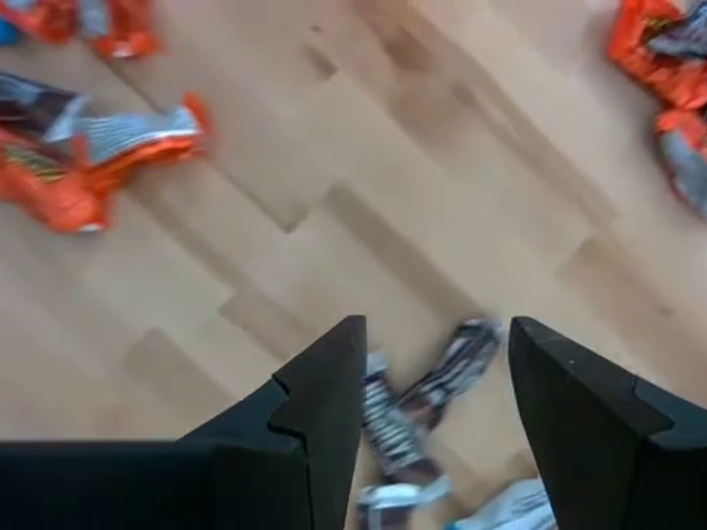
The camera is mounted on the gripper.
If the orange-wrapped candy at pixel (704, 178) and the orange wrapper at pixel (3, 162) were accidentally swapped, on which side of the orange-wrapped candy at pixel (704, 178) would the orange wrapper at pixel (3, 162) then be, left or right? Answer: right
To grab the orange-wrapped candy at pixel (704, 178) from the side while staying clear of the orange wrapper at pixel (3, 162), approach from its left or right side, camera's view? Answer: right
